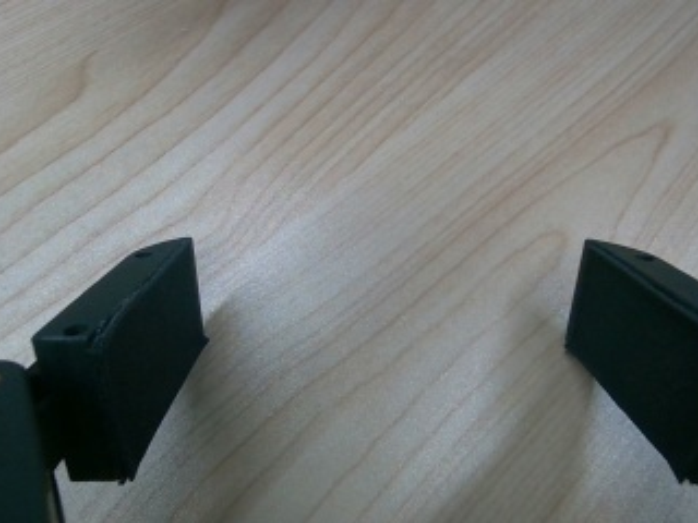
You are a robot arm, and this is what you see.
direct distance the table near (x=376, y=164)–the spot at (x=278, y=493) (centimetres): 8.0
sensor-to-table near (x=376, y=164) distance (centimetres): 12.3
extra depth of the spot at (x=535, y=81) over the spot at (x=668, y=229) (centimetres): 2.1
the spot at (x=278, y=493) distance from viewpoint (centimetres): 9.0
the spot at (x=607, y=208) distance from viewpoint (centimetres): 11.8
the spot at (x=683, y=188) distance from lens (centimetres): 12.1
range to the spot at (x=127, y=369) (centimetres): 6.8
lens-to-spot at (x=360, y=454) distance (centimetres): 9.3
